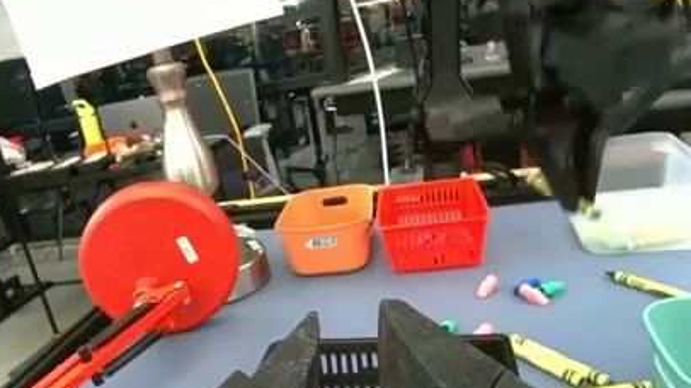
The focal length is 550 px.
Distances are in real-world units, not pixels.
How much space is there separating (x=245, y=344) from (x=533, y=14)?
341 mm

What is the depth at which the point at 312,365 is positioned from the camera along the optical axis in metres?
0.076

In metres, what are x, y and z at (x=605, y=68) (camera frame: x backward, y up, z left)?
(-0.362, 0.076, -0.157)

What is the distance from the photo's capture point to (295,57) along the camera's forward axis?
3.148 m

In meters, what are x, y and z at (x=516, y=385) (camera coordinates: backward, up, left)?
(-0.071, -0.024, -0.021)

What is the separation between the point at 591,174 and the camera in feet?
1.339

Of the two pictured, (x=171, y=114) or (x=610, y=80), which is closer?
(x=610, y=80)

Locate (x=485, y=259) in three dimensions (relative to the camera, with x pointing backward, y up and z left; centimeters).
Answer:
(-58.4, -6.9, -14.3)

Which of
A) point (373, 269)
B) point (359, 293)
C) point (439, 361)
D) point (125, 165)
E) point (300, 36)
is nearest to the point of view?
point (439, 361)

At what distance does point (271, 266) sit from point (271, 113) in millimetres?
2772

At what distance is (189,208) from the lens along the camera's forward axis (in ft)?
1.569

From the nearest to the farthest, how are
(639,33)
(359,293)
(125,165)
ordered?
(639,33)
(359,293)
(125,165)

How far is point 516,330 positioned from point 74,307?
263.1 cm

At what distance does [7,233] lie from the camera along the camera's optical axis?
2760 millimetres

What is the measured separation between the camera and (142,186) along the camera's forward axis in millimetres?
478

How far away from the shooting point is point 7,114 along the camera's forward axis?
226.9 cm

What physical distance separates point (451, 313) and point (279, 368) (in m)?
0.433

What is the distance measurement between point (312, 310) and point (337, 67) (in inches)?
32.29

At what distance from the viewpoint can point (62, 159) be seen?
2.091 metres

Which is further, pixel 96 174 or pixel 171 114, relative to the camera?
pixel 96 174

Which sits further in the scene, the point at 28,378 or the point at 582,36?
the point at 28,378

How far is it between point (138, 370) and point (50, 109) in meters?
2.292

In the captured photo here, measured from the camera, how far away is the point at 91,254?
1.550ft
